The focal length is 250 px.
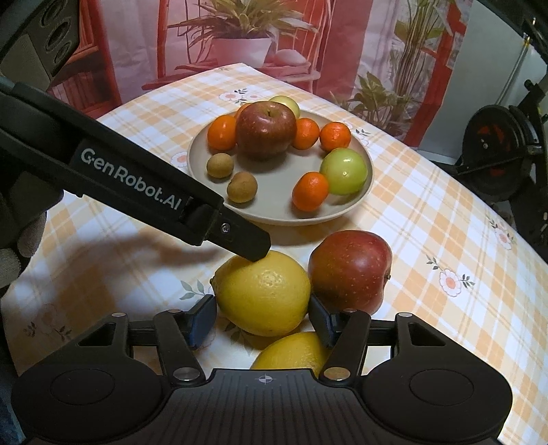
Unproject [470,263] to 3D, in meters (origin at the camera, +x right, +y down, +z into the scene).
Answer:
(0.236, 0.027, 0.217)

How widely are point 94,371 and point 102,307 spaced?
156 mm

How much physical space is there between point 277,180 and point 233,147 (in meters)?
0.067

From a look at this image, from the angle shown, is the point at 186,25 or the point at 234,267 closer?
the point at 234,267

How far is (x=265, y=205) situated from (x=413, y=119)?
2.730 ft

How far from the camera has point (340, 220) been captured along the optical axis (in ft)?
0.789

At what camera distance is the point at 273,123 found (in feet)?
0.758

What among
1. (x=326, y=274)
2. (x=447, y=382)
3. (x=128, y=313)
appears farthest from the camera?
(x=128, y=313)

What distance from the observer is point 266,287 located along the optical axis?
124 mm

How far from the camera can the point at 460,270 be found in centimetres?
21.1

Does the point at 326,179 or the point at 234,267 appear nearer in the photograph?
the point at 234,267

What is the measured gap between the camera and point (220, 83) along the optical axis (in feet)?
1.361

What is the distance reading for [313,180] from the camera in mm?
213

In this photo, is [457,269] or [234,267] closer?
[234,267]

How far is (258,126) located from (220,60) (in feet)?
1.444

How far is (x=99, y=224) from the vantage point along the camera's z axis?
224 millimetres

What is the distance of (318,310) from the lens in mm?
118

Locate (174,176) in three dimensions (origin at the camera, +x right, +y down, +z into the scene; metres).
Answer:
(-0.026, -0.018, 0.071)

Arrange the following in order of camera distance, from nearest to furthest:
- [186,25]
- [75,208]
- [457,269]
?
1. [457,269]
2. [75,208]
3. [186,25]

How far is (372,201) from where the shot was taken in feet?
0.845

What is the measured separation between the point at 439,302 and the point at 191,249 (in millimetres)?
233

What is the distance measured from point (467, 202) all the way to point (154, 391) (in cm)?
40.4

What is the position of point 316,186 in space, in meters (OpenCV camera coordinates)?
(0.047, -0.045, 0.212)
